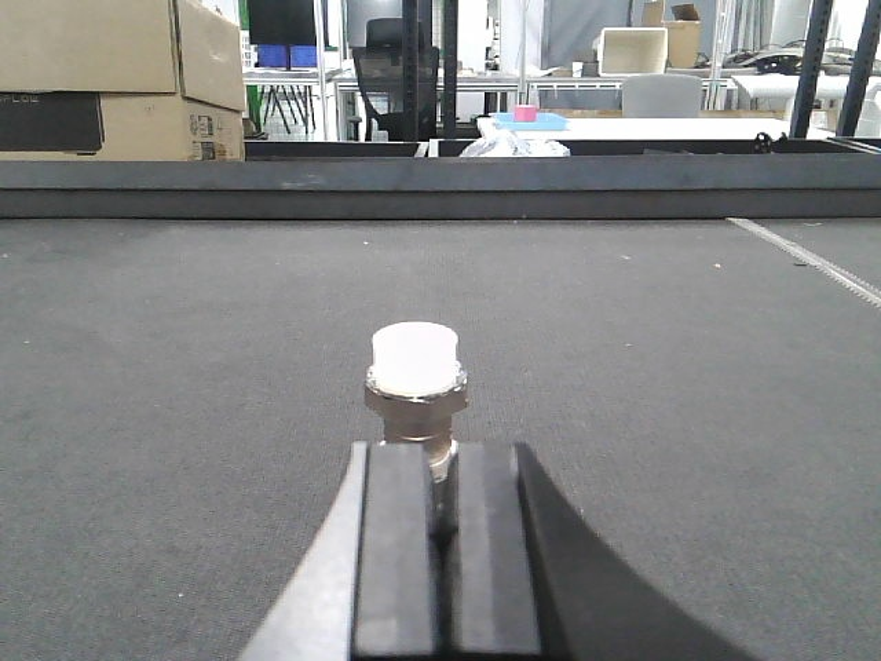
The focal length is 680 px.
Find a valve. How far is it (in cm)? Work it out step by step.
Location: (415, 387)
Edges: (365, 402), (467, 402)
Apparent size = 467 - 365 = 102 px
Physical size ≈ 4.2 cm
Distance = focal length × physical size / apparent size = 680 × 4.2 / 102 = 28.0 cm
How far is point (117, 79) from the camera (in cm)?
89.8
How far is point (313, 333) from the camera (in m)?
0.59
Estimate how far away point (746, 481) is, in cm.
38.4
